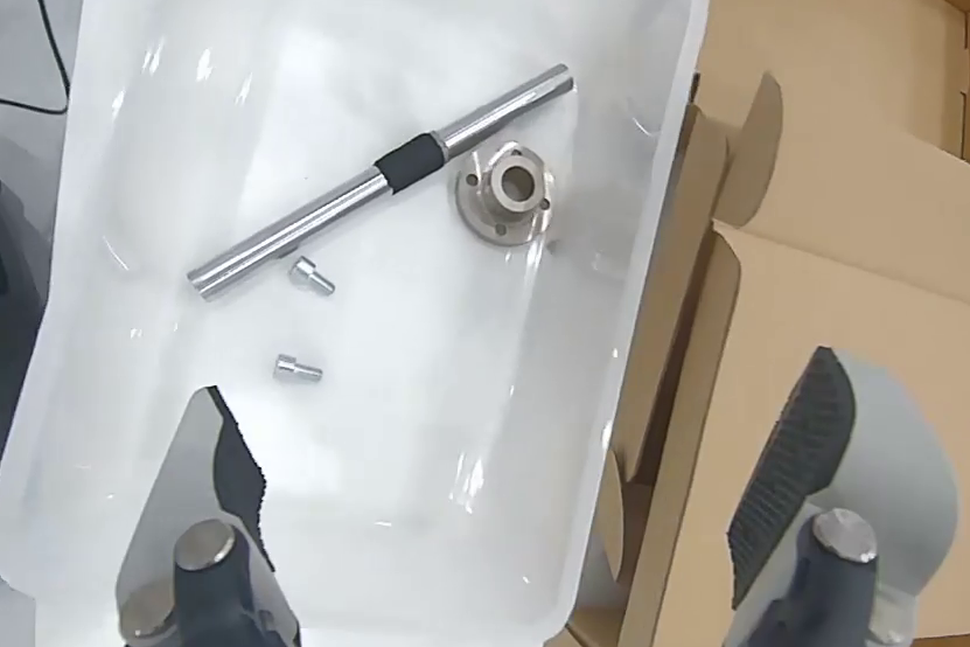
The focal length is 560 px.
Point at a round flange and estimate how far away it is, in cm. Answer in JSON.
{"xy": [501, 194], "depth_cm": 28.9}
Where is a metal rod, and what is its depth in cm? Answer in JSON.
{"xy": [284, 237], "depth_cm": 26.9}
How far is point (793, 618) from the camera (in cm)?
6.9
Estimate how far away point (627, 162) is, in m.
0.260
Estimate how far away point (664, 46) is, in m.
0.251
